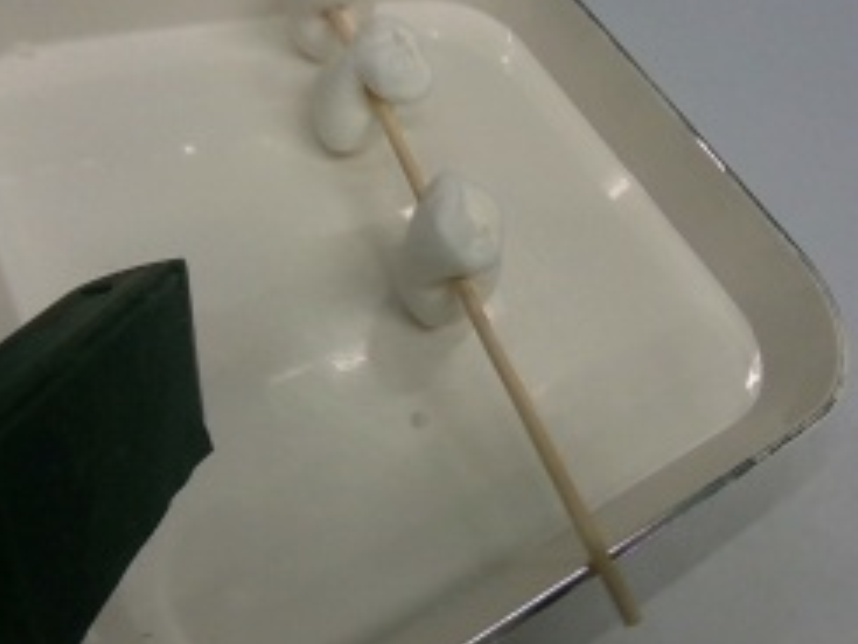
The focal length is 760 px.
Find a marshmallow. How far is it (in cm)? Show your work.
Location: (450, 243)
Endpoints: (428, 322), (474, 186)
Span in pixels = sqrt((474 - 428)^2 + (322 - 186)^2) = 144 px
Physical span: about 2.7 cm
Distance from the camera = focal length * physical span / span in pixels = 760 * 2.7 / 144 = 14.2 cm
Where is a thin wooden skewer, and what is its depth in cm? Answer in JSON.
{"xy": [565, 484], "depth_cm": 12.1}
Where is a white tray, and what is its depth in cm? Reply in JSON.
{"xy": [96, 82], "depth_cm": 15.6}
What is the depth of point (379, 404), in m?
0.134
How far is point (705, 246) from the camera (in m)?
0.176
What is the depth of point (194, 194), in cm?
14.8
